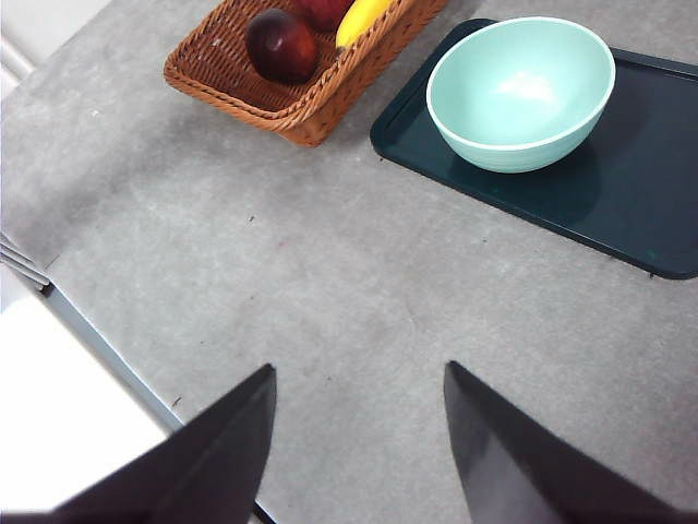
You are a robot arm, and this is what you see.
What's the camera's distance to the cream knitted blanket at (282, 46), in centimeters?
There isn't a cream knitted blanket in this view.
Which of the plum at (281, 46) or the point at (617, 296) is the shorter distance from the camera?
the point at (617, 296)
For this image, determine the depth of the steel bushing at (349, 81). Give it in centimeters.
No steel bushing in view, so I can't say.
